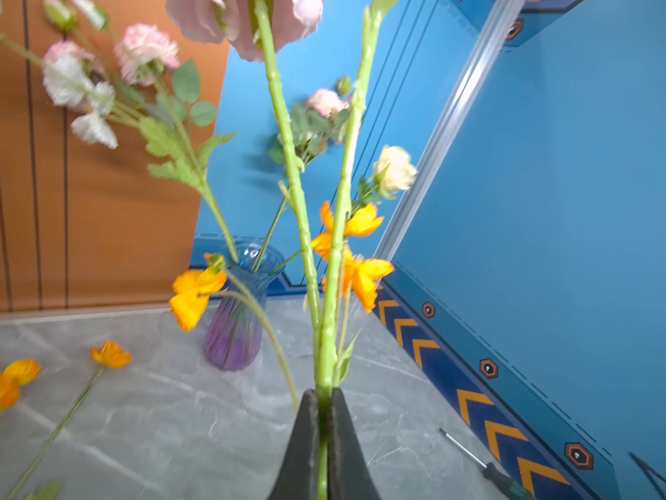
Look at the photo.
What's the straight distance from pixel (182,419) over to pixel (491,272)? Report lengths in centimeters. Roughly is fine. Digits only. 71
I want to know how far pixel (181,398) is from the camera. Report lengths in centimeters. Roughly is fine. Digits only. 46
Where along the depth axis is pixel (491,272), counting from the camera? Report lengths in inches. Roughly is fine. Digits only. 28
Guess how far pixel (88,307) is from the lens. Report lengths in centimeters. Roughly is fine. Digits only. 55
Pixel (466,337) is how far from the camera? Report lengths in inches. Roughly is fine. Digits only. 30
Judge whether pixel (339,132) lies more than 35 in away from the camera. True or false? false
